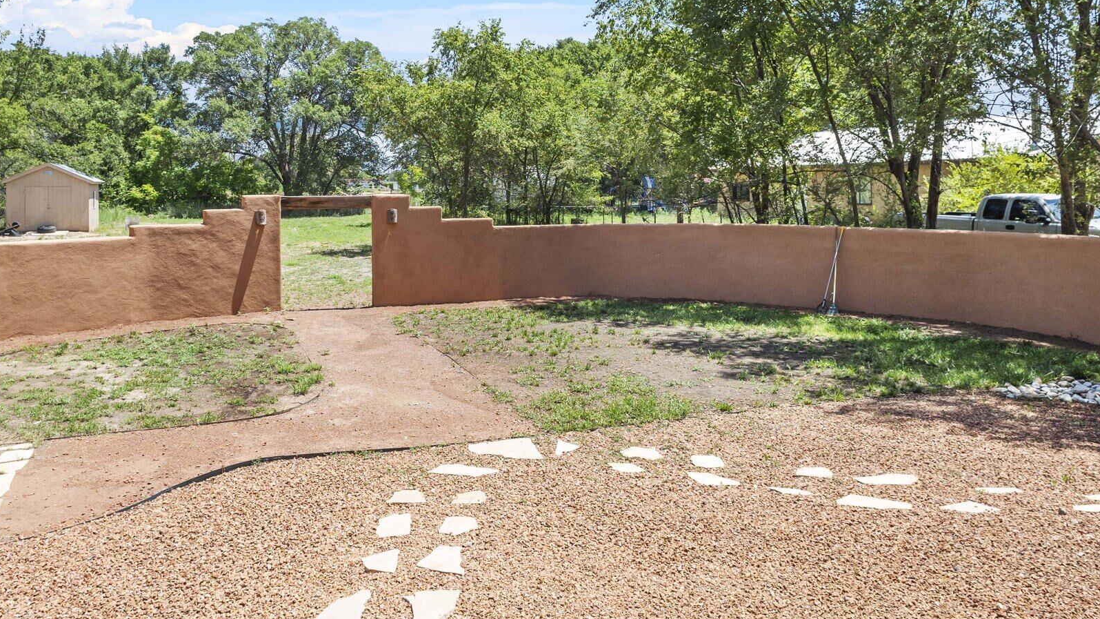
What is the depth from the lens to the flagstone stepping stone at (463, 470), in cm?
482.0
